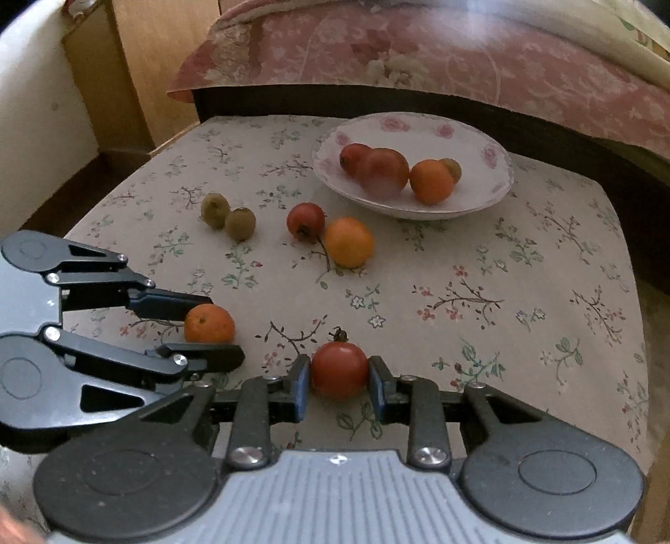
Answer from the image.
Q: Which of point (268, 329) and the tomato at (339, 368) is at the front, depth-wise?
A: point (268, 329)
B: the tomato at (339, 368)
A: B: the tomato at (339, 368)
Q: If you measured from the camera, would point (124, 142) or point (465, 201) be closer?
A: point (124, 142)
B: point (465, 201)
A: B: point (465, 201)
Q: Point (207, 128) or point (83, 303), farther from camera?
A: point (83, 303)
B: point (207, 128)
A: B: point (207, 128)
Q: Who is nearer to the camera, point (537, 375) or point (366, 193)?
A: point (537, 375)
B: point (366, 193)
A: A: point (537, 375)
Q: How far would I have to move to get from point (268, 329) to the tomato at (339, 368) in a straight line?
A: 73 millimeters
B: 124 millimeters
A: A: 73 millimeters
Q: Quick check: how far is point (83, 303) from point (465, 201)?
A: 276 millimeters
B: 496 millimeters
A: A: 276 millimeters
